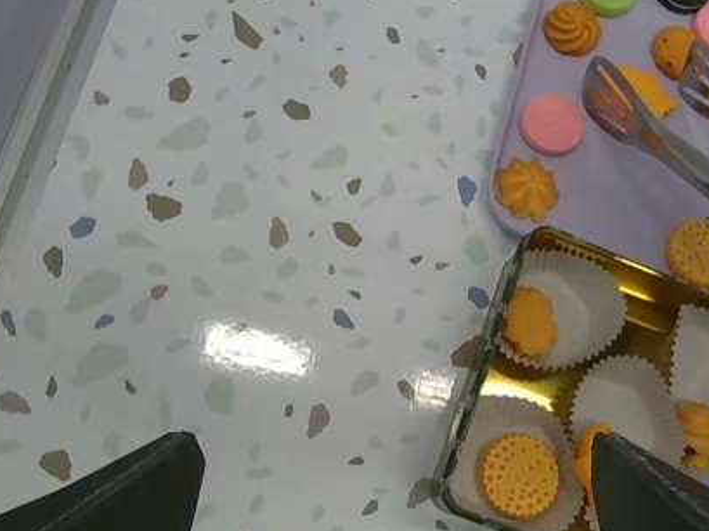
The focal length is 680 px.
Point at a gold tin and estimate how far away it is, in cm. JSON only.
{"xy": [656, 294], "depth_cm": 41.1}
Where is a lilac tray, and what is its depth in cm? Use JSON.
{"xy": [621, 202], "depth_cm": 45.7}
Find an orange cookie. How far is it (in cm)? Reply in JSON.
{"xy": [517, 471], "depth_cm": 38.9}
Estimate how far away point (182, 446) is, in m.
0.14
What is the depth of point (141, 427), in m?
0.38
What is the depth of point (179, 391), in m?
0.39
